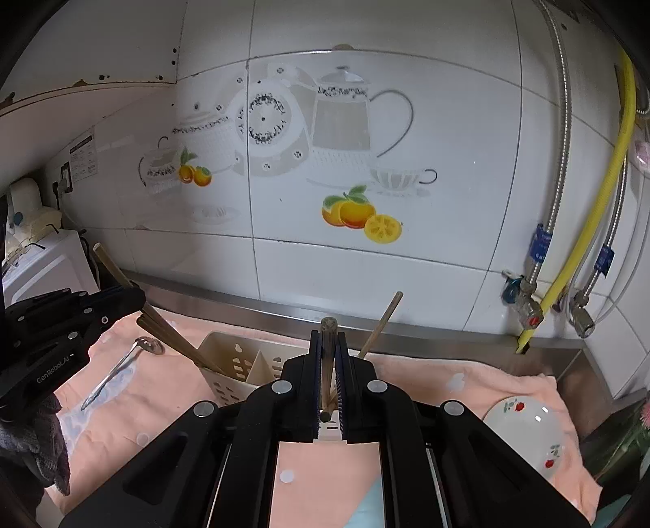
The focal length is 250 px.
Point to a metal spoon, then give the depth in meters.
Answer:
(152, 346), 0.394 meters

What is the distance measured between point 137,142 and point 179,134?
10.8cm

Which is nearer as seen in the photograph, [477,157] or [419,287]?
[477,157]

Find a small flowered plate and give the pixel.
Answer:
(528, 431)

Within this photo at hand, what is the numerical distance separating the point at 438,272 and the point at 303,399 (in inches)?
11.12

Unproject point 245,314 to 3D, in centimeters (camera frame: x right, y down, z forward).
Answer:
(-12.6, 6.1, 38.8)

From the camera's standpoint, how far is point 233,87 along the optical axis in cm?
23.1

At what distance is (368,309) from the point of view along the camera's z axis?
36.2cm

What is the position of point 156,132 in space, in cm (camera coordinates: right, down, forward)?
(-26.2, -22.5, 27.6)

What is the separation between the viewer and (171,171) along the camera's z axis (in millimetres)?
309

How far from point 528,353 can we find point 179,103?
679 mm

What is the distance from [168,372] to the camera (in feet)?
1.217

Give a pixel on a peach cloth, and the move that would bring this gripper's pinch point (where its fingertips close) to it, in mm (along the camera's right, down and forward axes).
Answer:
[427, 378], offset (167, 130, 231)

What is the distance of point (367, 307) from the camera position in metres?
0.360

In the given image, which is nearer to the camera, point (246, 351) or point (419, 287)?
point (246, 351)

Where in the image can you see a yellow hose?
(585, 243)

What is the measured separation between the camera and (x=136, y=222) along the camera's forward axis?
1.242ft

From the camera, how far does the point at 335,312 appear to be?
1.240ft

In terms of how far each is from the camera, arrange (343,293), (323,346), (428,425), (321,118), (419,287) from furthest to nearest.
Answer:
(343,293) > (419,287) > (321,118) > (323,346) > (428,425)

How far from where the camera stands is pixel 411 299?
0.337 meters

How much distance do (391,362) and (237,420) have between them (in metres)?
0.336
